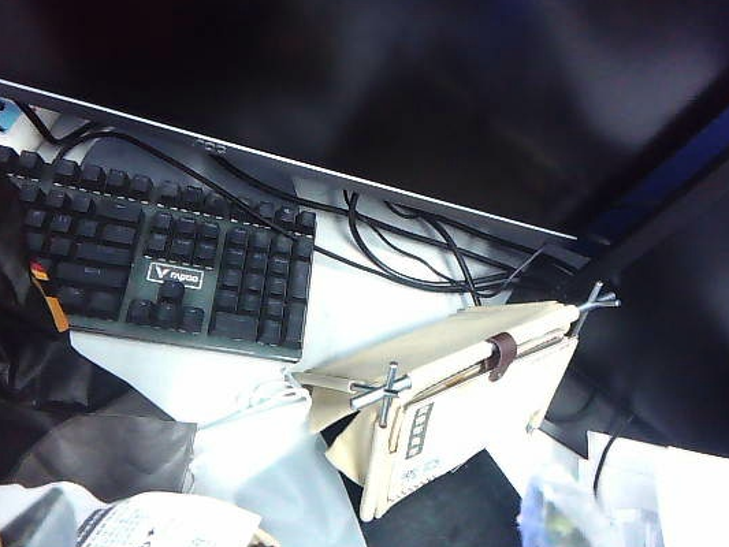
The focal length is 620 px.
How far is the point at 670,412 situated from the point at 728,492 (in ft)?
0.363

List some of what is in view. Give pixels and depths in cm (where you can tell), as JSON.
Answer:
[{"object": "beige calendar stand", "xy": [457, 406], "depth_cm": 46.2}, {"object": "white receipt", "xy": [157, 544]}, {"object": "black keyboard", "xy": [171, 271], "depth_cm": 50.6}]

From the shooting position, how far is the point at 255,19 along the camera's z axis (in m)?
0.359

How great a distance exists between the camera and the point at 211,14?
35.8cm

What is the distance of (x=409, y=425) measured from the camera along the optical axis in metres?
0.439

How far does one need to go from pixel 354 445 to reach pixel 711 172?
303 millimetres

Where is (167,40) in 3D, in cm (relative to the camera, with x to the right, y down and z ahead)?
(-12.0, -14.2, 37.4)

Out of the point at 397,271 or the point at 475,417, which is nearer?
the point at 475,417

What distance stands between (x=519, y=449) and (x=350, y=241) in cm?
25.2

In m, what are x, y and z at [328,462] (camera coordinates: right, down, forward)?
(-0.029, 0.153, 0.509)

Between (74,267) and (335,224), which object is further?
(335,224)

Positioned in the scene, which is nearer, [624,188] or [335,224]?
[624,188]

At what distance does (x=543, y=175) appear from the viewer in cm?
46.6

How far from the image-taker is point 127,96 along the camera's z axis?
0.416 meters

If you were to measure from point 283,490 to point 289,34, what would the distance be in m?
0.335

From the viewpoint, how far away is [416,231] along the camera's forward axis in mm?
652

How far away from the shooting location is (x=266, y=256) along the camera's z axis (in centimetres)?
53.3

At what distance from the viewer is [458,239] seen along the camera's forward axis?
2.192 ft
